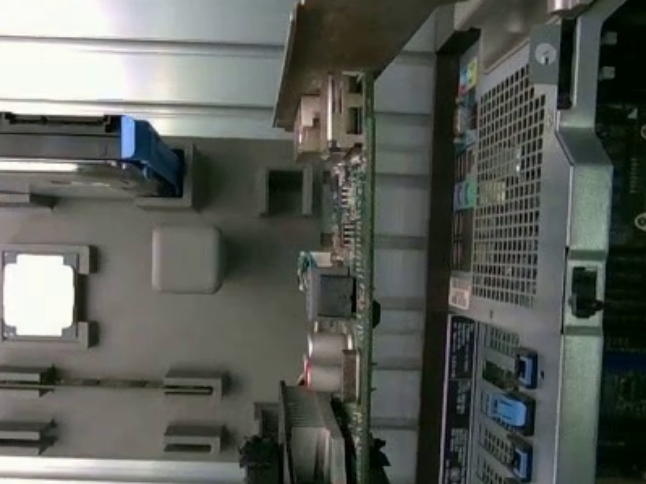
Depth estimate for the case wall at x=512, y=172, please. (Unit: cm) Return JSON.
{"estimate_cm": 31.2}
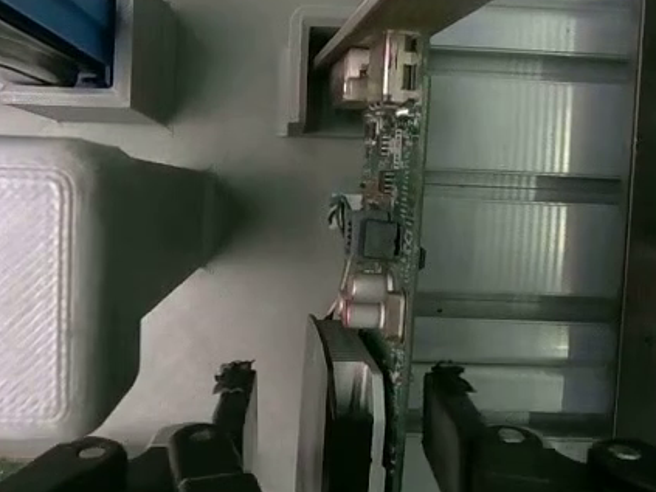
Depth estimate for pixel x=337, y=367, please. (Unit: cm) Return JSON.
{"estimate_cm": 12.9}
